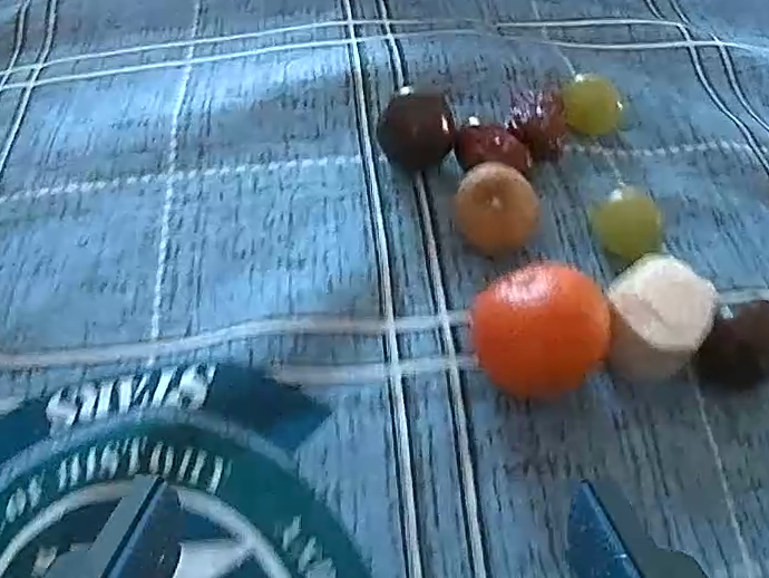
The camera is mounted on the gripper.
After a horizontal flip of the picture, which one should I tell a viewer is the leftmost, the dark round plum or the round orange tangerine at (x=542, y=328)? Answer: the dark round plum
If a robot used the brown round fruit at (x=496, y=208)'s position as its estimate of where the dark round plum is, which way would that estimate be off in the image, right or left? Answer: left
Which vertical line of a 3x3 composition grid lies closer to the round orange tangerine at (x=542, y=328): right or left? Answer: right
